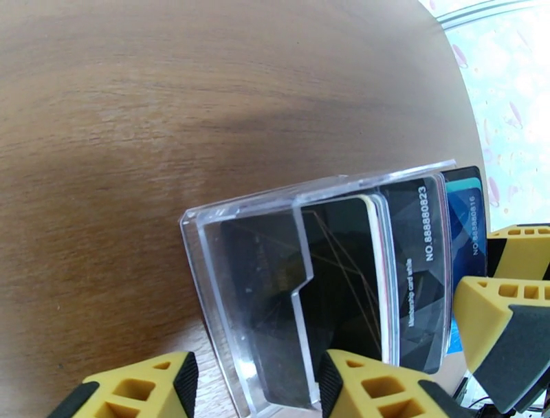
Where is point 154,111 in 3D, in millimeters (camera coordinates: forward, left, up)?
(100, 41, 40)

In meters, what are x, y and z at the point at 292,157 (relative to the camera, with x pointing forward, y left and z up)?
(0.137, -0.015, 0.028)

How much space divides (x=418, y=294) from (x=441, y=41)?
511 millimetres

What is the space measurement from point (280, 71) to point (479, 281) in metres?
0.14

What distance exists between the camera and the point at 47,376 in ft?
0.23

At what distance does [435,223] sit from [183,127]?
0.10 meters

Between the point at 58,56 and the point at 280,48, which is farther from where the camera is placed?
the point at 280,48

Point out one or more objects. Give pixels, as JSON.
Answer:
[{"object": "clear rack", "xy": [206, 234]}]

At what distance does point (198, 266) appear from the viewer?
10.7cm

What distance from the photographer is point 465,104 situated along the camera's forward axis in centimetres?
37.9

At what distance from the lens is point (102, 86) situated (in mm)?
88

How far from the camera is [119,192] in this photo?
9.2 centimetres

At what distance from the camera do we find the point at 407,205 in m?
0.09

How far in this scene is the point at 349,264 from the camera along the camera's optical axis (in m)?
0.08

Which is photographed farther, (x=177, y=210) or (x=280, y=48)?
(x=280, y=48)

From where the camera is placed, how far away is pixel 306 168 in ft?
0.47

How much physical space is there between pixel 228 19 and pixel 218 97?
4.9 cm

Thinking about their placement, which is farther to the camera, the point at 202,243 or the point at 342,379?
the point at 202,243
